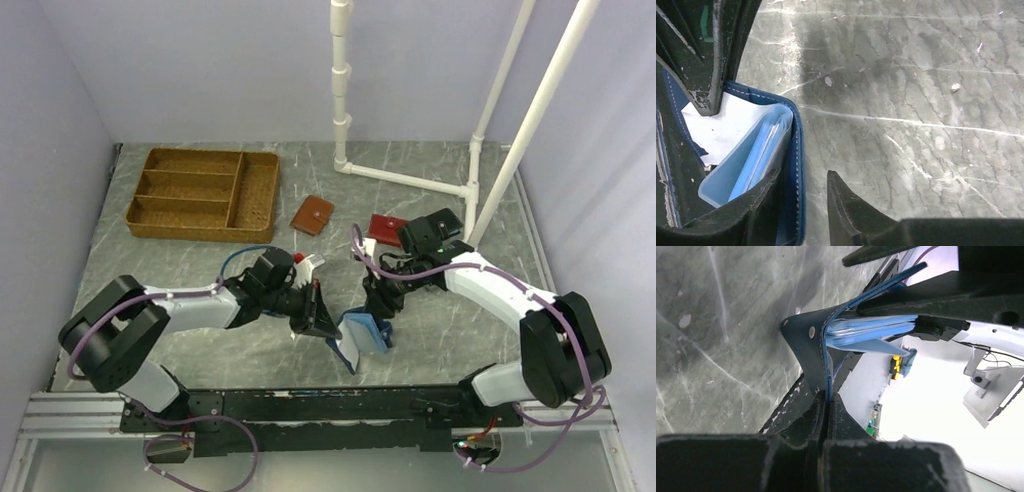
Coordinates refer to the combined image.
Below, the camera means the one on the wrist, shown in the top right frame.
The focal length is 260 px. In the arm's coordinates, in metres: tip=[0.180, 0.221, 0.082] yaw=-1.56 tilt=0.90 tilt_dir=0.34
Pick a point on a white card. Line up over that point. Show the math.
White card: pixel (725, 129)
Going straight down, the gripper lands at: (803, 175)
Error right in the picture ≈ -0.053 m
Error up in the picture ≈ 0.027 m
Picture right, in the arm's axes = (cos(yaw), sin(yaw)) = (cos(-1.56), sin(-1.56)) = (0.011, -1.000)
Picture up, in the arm's axes = (-sin(yaw), cos(yaw)) = (1.000, 0.011)
Move = error right × picture right + error up × picture up = -0.053 × (0.011, -1.000) + 0.027 × (1.000, 0.011) = (0.026, 0.053) m
Goal = tip + move = (0.180, 0.221) + (0.026, 0.053) = (0.206, 0.274) m
Distance to move = √(0.026² + 0.053²) = 0.059 m
Lined up already (within 0.02 m)? 0.059 ≥ 0.02, so no
